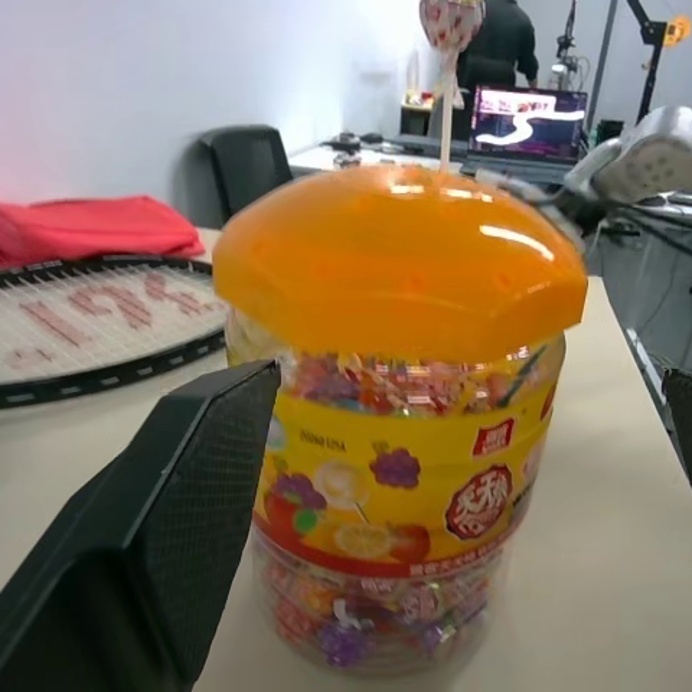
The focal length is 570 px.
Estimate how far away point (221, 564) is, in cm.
7.5
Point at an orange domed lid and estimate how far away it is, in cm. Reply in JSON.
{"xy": [397, 260], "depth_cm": 15.9}
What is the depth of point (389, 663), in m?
0.231
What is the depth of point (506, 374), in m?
0.172
